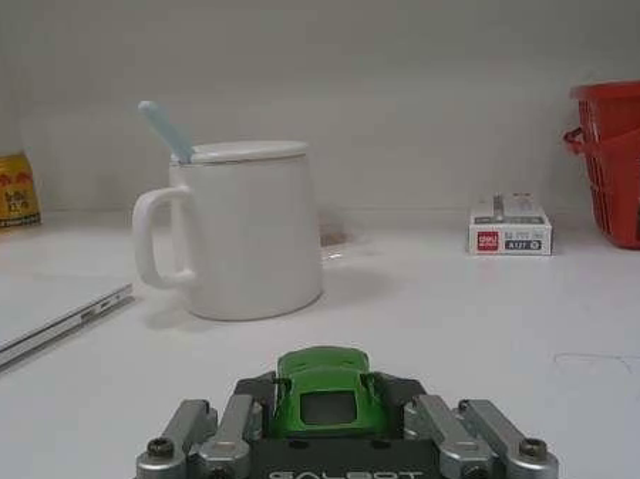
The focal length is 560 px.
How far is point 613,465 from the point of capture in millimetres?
176

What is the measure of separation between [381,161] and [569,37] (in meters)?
0.210

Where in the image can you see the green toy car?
[324,393]

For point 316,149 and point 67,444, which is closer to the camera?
point 67,444

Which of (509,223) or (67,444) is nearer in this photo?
(67,444)

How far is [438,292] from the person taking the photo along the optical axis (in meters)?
0.345

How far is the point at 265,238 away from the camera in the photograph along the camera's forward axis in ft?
1.009

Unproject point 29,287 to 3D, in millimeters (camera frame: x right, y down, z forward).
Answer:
(-195, 32, 363)

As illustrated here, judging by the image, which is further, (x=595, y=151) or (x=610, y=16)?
(x=610, y=16)

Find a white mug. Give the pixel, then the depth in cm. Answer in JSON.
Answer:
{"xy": [236, 229], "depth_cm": 30.3}

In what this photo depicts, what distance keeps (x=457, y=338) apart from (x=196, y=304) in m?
0.146

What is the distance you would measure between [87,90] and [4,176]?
0.168 m

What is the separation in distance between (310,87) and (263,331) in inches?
15.27

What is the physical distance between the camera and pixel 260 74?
24.99 inches

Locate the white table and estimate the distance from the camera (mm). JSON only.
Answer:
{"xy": [519, 374], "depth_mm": 237}

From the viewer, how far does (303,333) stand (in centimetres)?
29.4

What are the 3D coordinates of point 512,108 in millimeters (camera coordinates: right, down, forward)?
(188, -128, 556)

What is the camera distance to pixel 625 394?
21.7cm

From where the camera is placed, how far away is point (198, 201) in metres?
0.302

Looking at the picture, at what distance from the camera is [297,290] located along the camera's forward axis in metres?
0.325
